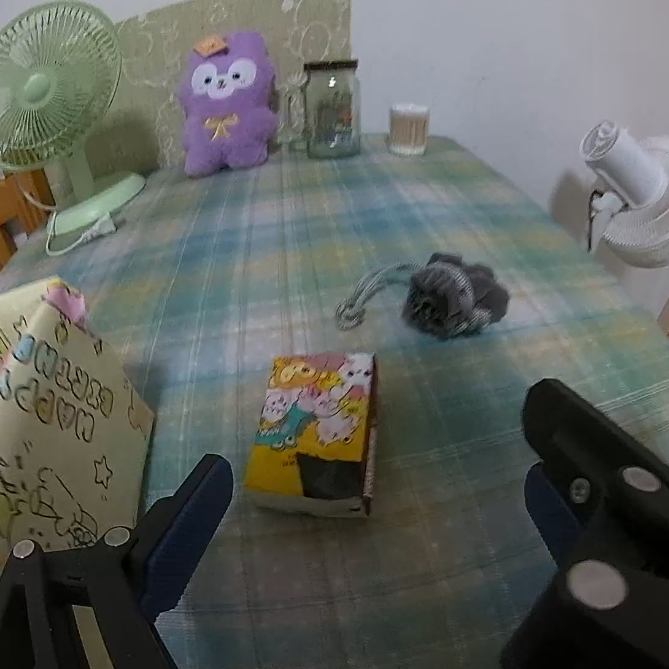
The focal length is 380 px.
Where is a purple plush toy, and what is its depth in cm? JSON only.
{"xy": [228, 102], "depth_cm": 38.6}
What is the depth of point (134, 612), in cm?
4.5
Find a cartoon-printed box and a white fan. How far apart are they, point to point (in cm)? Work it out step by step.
Cartoon-printed box: at (320, 434), depth: about 15.0 cm
White fan: at (655, 194), depth: about 48.7 cm
Gap in the image plane: about 60.1 cm
Depth gap = 48.7 - 15.0 = 33.7 cm
Distance = sqrt(gap in the image plane^2 + depth gap^2) = sqrt(60.1^2 + 33.7^2) = 68.9 cm
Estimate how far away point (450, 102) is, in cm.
53.0
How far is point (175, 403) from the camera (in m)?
0.189
